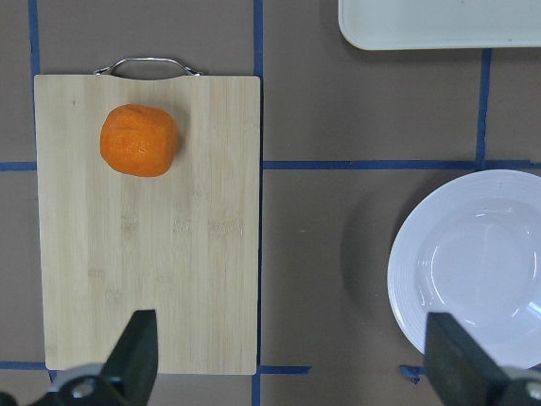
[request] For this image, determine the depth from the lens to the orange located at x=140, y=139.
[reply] Roughly 412 mm
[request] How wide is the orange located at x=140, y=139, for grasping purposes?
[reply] Roughly 76 mm
